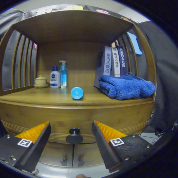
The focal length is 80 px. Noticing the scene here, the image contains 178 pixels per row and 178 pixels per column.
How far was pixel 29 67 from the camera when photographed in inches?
14.11

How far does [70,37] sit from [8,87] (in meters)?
0.612

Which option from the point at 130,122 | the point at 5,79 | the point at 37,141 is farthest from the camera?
the point at 5,79

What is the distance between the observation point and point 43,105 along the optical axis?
161 mm

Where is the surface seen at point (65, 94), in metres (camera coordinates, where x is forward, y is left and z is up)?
(0.254, 0.075, -0.022)

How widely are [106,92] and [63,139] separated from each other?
8.00 inches

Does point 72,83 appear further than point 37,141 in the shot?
Yes

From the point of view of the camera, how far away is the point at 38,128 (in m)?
0.095

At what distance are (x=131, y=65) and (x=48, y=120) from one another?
16.38 inches

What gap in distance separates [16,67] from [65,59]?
320mm

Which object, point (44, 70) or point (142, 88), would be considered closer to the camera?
point (142, 88)

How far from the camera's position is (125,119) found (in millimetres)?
189

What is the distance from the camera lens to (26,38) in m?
0.272

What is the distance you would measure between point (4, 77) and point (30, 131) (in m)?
0.634

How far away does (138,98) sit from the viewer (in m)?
0.214

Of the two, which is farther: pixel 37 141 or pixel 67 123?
pixel 67 123

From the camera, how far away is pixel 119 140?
0.069 m

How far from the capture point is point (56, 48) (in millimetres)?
468

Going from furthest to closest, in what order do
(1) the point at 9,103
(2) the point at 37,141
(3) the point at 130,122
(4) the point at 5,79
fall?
(4) the point at 5,79 → (3) the point at 130,122 → (1) the point at 9,103 → (2) the point at 37,141

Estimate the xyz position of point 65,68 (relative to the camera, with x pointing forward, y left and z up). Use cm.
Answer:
(42.9, 13.2, 13.2)

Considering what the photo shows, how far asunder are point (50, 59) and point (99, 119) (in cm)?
51.6

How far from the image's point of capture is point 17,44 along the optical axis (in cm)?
20.0

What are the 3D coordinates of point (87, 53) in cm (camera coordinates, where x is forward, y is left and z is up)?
(51.0, 0.2, 28.0)
